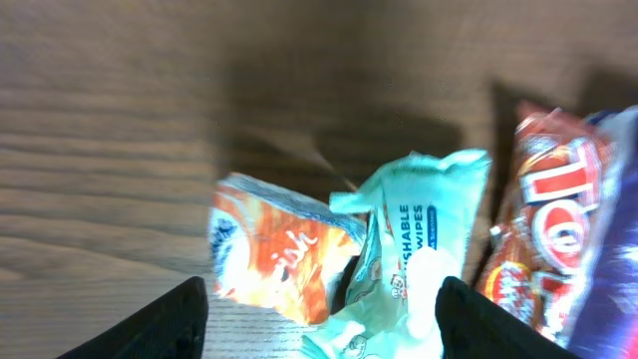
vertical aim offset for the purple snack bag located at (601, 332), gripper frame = down: 1.7 inches
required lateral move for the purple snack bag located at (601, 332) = right
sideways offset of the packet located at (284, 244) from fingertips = left: 0.6 inches
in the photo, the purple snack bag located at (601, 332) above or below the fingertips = below
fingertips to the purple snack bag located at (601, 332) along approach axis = 0.9 inches
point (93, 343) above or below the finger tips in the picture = below
